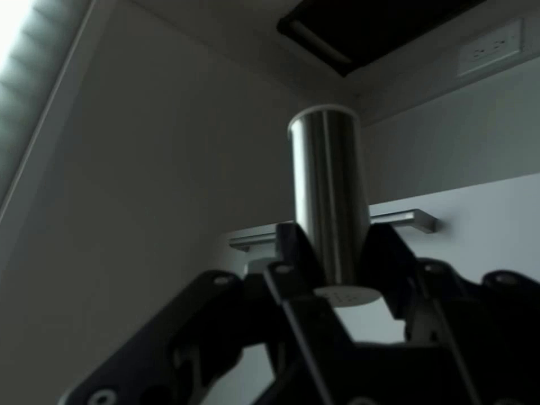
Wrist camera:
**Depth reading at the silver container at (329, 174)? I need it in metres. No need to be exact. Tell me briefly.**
Maybe 0.16 metres.

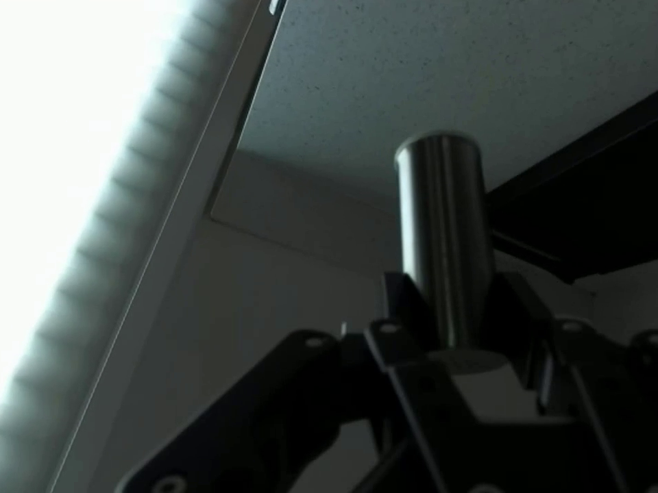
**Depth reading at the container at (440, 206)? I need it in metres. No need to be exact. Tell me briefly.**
Maybe 0.17 metres.

